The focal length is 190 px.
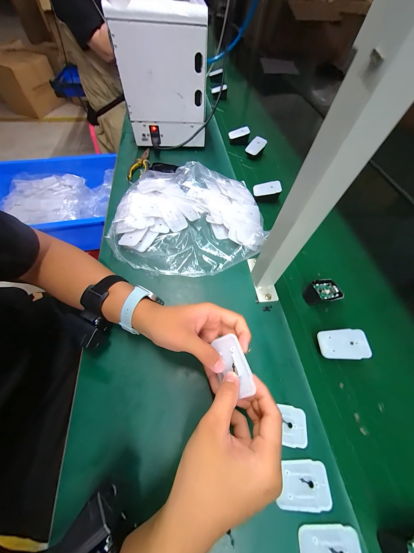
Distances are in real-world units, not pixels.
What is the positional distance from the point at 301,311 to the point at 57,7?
59.95 inches

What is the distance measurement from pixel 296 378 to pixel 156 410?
0.216 metres

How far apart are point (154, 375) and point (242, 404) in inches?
5.58

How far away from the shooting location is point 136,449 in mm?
249

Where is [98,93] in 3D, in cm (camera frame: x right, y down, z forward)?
(-59.1, -99.2, 104.8)

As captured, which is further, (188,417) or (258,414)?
(188,417)

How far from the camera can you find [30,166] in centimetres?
77.5

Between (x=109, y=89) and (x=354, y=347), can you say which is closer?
(x=354, y=347)

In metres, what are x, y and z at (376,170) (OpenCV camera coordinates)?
(0.528, -0.329, 0.602)

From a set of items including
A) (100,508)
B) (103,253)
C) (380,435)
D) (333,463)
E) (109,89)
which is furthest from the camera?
(109,89)

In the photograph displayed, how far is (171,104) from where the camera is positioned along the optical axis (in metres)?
0.526

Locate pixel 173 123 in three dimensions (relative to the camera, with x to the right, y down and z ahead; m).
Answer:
(-0.096, -0.442, 0.558)

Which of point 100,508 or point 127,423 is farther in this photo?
point 127,423

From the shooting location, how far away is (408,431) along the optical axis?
29.0 centimetres

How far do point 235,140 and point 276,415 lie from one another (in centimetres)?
77.3

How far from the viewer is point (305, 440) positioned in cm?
26.1

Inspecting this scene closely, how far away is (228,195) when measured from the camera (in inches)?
18.70

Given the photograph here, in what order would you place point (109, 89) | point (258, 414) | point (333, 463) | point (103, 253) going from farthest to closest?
point (109, 89)
point (103, 253)
point (333, 463)
point (258, 414)

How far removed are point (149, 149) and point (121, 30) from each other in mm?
231

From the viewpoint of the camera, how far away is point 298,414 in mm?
275

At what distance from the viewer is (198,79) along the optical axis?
48.5 cm

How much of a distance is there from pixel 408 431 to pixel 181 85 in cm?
83.2

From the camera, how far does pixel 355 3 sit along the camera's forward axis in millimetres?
1404
